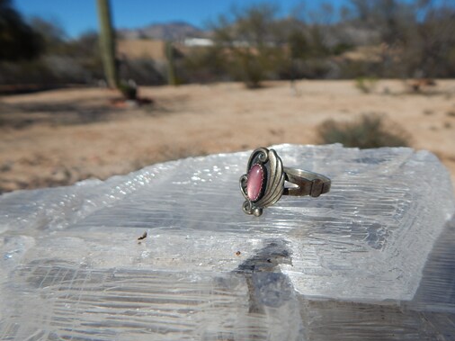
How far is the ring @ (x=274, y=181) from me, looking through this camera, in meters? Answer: Roughly 0.131 m.
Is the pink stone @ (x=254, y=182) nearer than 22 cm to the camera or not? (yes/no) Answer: Yes.
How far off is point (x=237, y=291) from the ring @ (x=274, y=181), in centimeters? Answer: Roughly 2.7 cm.
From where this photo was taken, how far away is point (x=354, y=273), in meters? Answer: Roughly 0.131 m.
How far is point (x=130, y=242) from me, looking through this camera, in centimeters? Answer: Roughly 13.8 cm.
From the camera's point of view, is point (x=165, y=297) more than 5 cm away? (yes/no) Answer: Yes.
